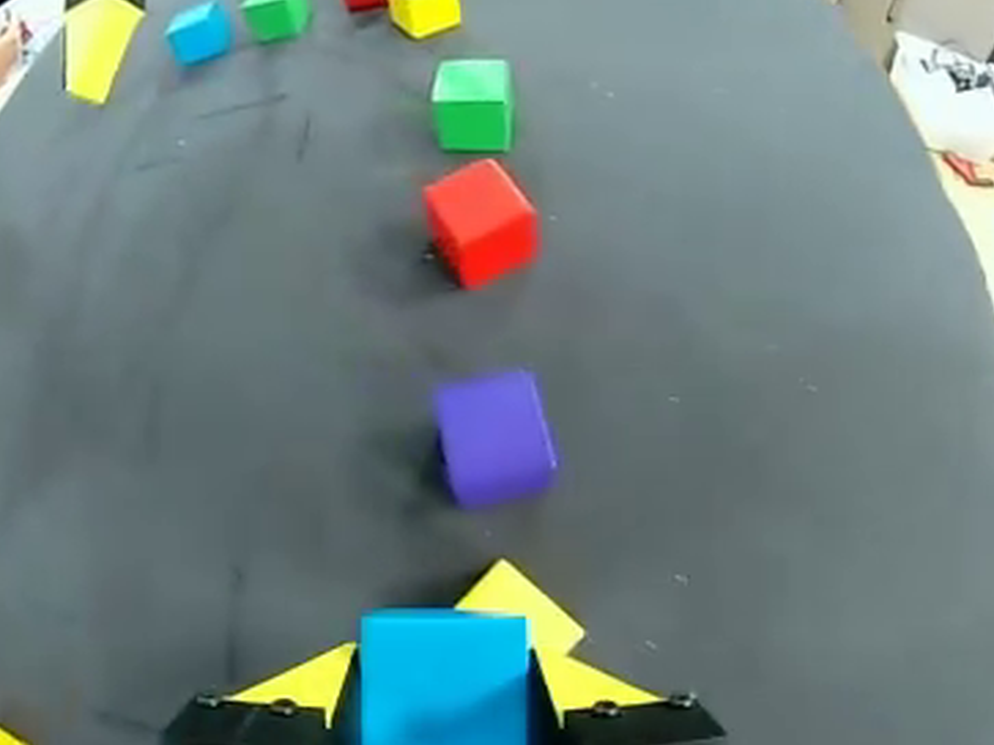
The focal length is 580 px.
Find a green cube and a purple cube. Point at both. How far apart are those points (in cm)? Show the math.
Green cube: pixel (469, 102), depth ≈ 20.9 cm
Purple cube: pixel (491, 436), depth ≈ 16.4 cm
Offset in the image plane ≈ 13.7 cm
Depth offset = 20.9 - 16.4 = 4.5 cm
Total distance = √(offset in the image plane² + depth offset²) = √(13.7² + 4.5²) = 14.4 cm
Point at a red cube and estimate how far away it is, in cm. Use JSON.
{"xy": [480, 220], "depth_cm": 18.7}
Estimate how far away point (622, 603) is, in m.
0.17
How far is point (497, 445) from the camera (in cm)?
16.3
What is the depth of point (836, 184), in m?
0.21
